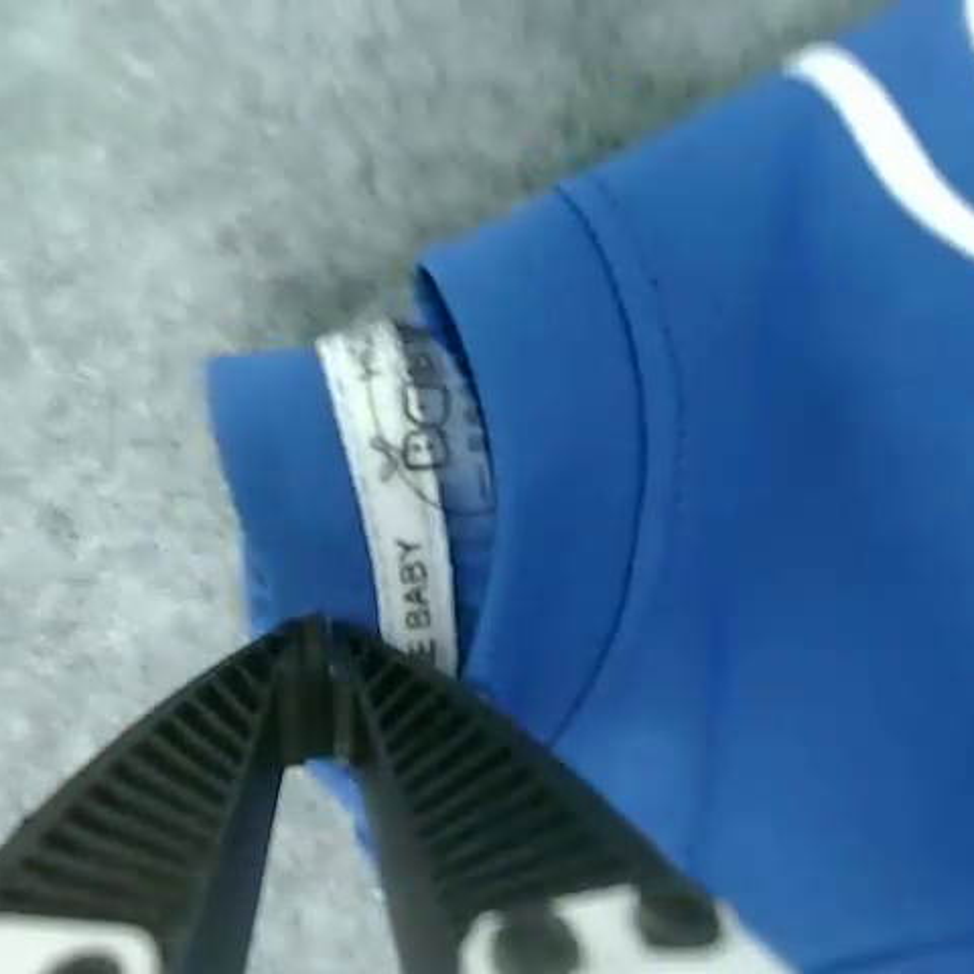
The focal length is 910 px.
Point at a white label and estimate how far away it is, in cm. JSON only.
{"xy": [392, 490], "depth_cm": 12.8}
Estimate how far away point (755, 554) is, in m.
0.129
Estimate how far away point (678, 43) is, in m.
0.131
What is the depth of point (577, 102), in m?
0.134
